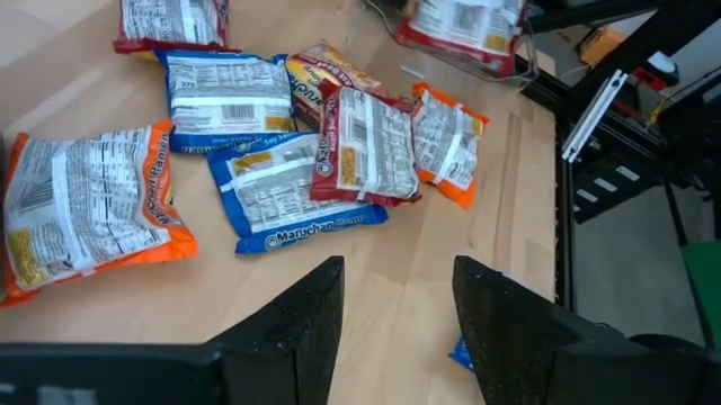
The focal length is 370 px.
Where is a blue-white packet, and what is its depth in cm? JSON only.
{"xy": [229, 91], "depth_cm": 36.5}
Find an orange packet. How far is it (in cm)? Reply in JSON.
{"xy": [448, 125], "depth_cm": 45.2}
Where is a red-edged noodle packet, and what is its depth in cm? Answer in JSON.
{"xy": [364, 172], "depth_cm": 35.0}
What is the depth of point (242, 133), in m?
0.361
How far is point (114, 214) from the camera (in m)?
0.263
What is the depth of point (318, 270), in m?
0.093
